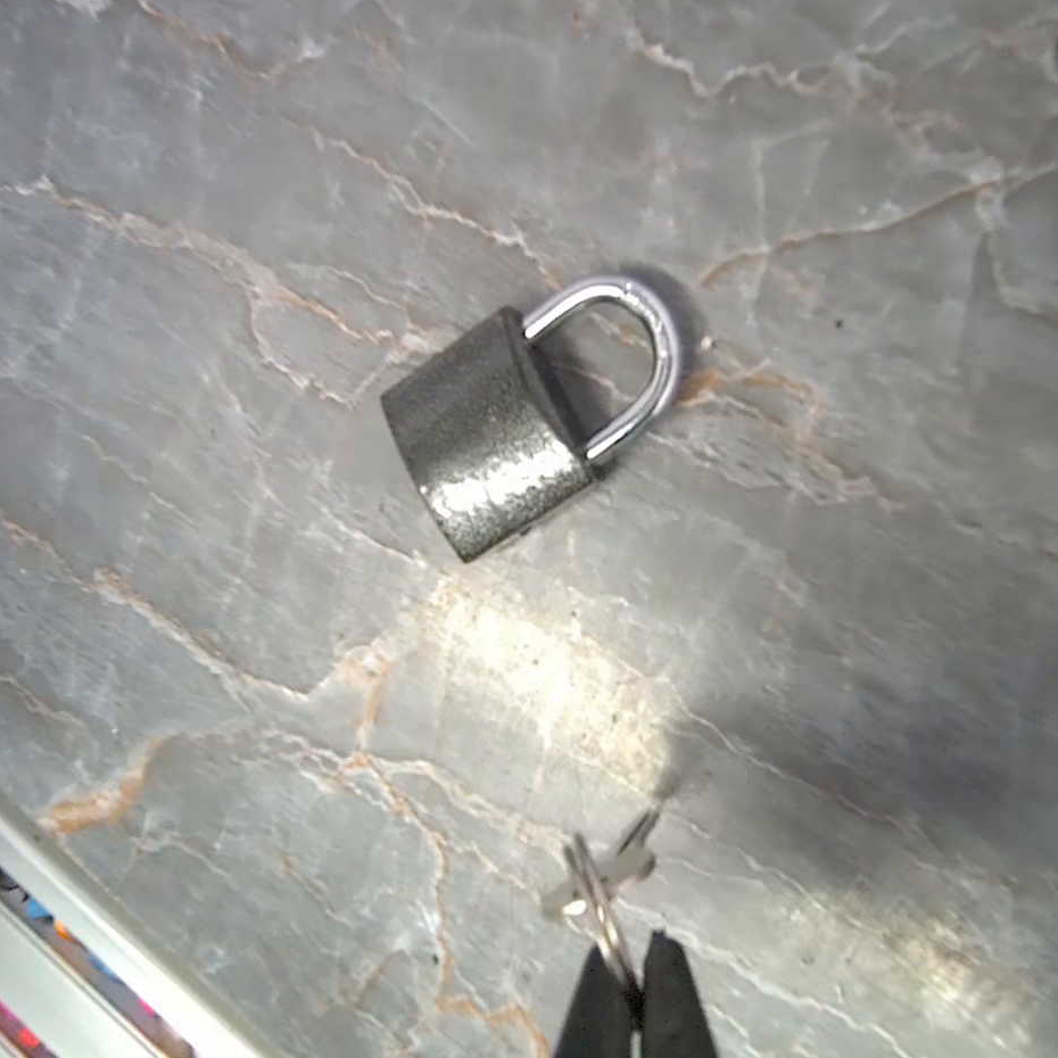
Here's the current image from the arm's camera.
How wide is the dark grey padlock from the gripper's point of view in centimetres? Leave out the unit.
3.0

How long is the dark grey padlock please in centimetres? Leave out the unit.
5.0

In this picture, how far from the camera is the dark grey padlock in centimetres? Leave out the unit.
12.8

